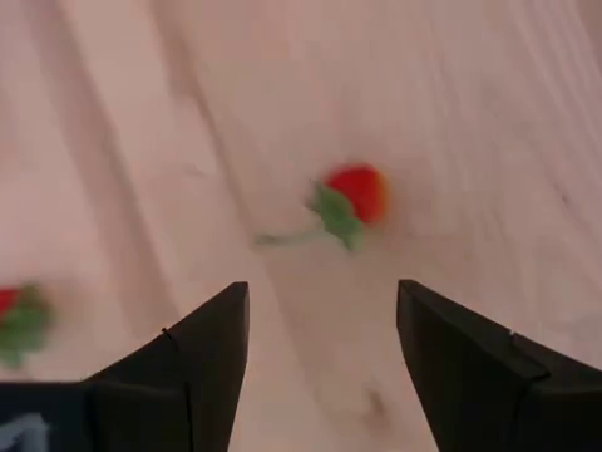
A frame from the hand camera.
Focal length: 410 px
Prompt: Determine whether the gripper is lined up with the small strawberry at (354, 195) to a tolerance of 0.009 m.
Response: no

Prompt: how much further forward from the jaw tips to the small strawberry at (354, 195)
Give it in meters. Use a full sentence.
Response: Only counting the approach direction, the small strawberry at (354, 195) is forward of the fingertip plane by 0.049 m.

